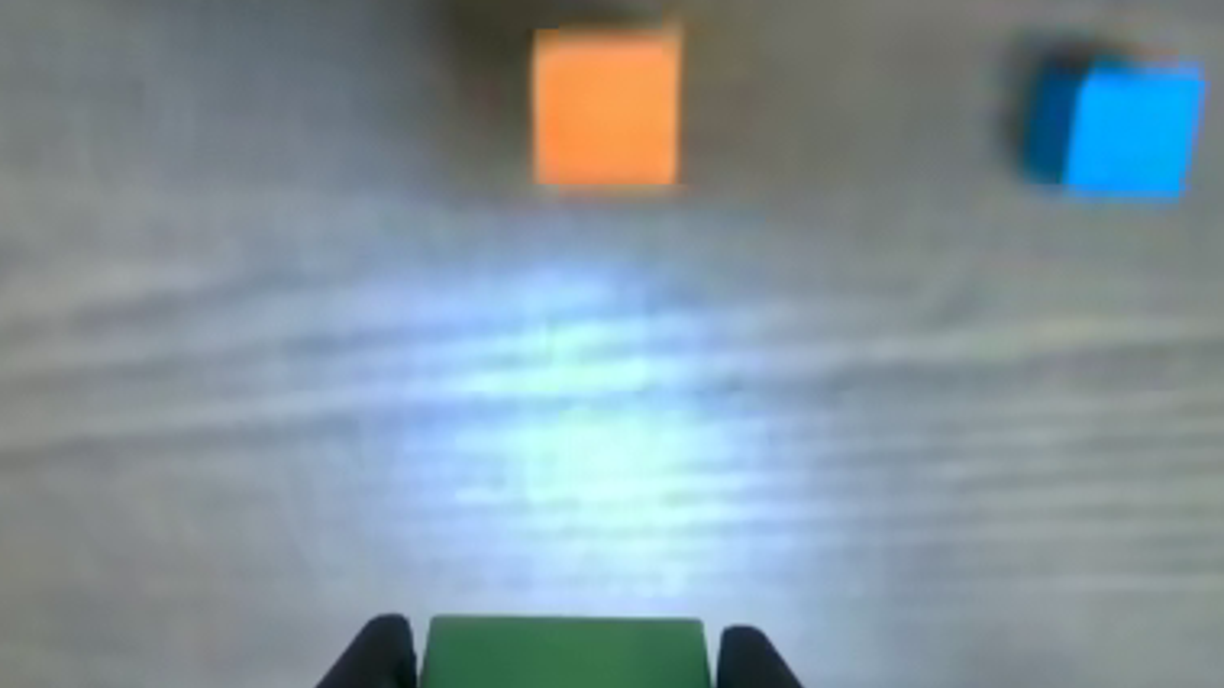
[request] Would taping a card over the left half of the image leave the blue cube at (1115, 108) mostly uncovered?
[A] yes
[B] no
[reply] A
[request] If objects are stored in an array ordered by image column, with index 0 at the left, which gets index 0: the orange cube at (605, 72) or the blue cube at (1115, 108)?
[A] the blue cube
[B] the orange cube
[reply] B
